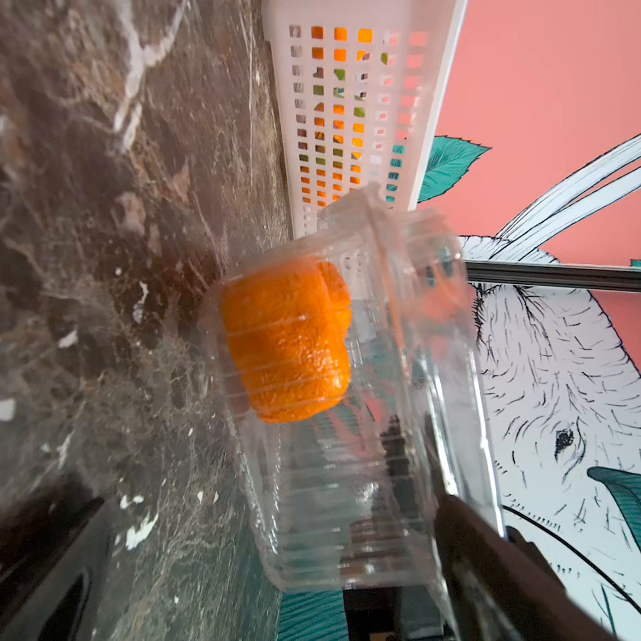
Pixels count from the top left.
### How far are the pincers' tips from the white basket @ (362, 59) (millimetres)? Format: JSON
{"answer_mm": 225}

